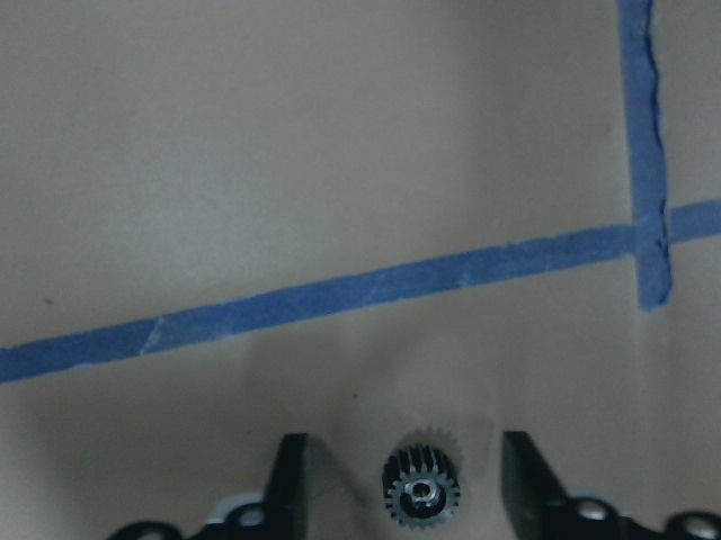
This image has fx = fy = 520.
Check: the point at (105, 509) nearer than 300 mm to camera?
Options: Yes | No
Yes
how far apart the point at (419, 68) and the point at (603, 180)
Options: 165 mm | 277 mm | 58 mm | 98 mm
58 mm
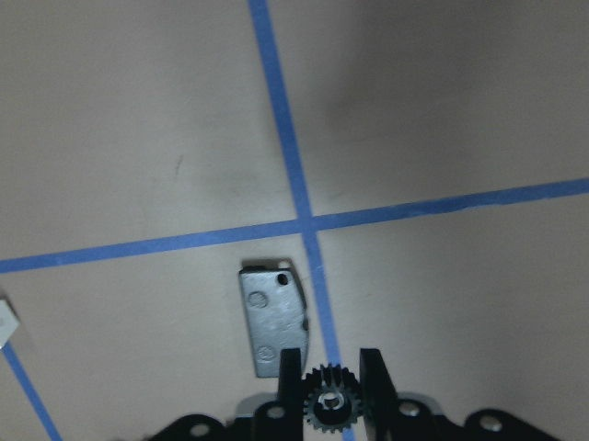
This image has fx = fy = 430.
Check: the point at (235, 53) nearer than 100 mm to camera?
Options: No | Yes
No
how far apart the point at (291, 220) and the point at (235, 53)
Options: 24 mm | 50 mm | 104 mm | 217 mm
104 mm
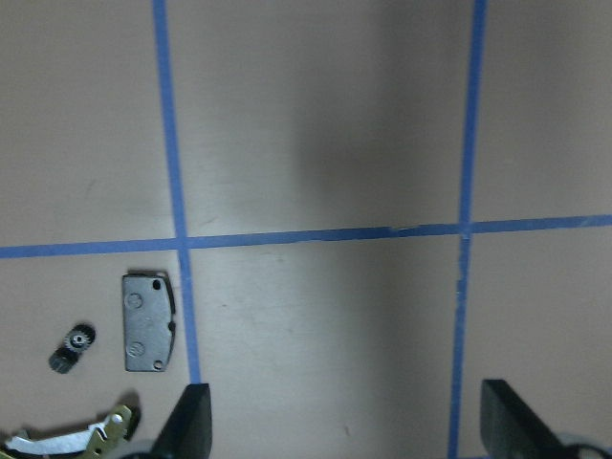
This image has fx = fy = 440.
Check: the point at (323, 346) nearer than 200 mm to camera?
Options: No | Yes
No
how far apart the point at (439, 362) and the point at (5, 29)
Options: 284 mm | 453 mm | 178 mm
453 mm
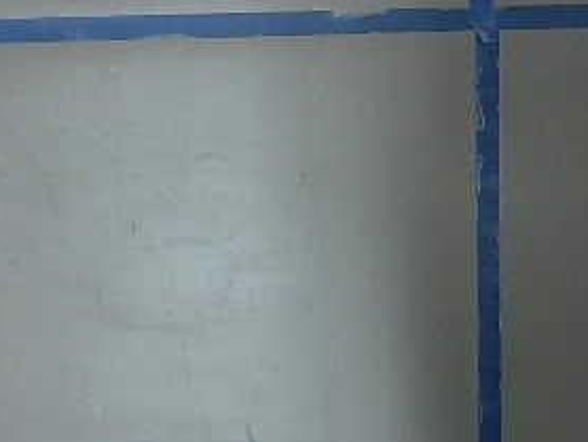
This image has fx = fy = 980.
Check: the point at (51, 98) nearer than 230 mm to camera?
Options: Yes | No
No
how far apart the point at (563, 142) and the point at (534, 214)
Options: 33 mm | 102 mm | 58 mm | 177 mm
33 mm
